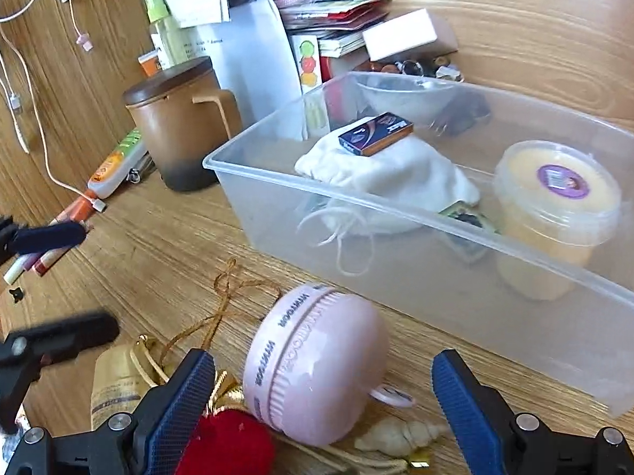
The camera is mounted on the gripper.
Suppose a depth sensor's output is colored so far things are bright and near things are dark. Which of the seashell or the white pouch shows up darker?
the seashell
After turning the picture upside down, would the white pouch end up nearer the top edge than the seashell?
no
